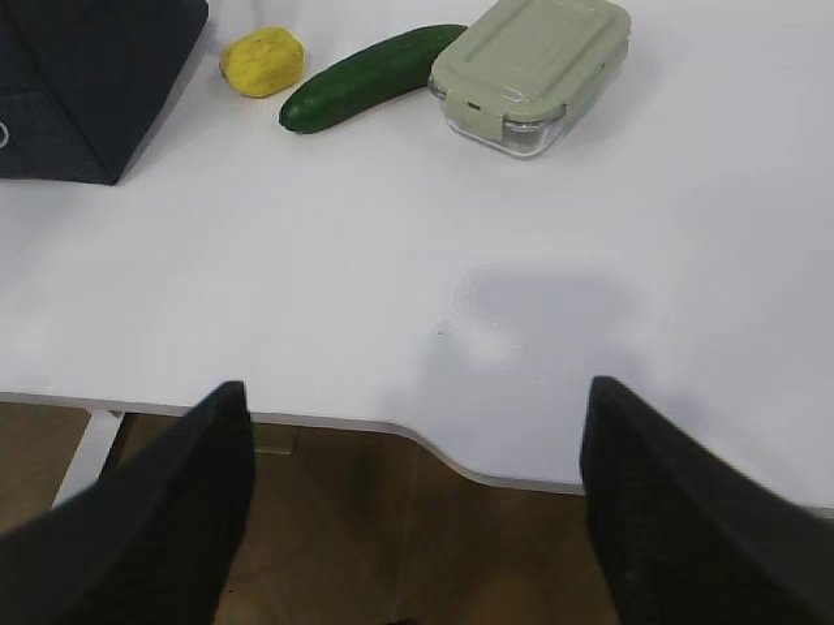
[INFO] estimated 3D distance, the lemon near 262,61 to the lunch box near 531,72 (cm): 21.8
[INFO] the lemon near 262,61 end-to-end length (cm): 6.9
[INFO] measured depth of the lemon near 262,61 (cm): 51.2
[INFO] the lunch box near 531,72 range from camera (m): 0.433
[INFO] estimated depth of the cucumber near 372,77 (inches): 19.2
